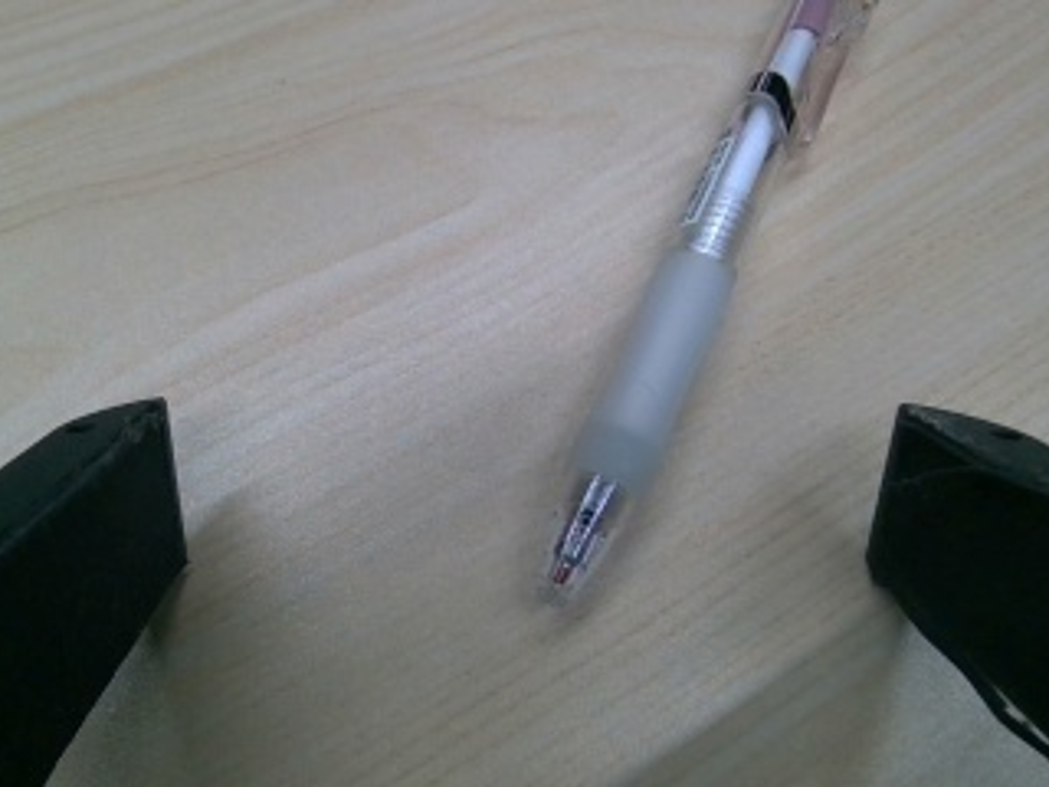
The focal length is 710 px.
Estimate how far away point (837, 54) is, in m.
0.139
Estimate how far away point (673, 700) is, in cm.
8.9
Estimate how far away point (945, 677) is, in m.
0.090
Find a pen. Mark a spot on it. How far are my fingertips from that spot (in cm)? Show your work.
Where the fingertips would meet: pixel (523, 441), depth ≈ 11.4 cm
Pen: pixel (627, 427), depth ≈ 9.5 cm
Ahead = object depth - fingertip depth = 9.5 - 11.4 = -1.9 cm
Right of the fingertips ≈ 1.2 cm
Down from the fingertips ≈ -0.3 cm
Total distance = √(ahead² + right² + down²) = √((-1.9)² + 1.2² + (-0.3)²) = 2.3 cm
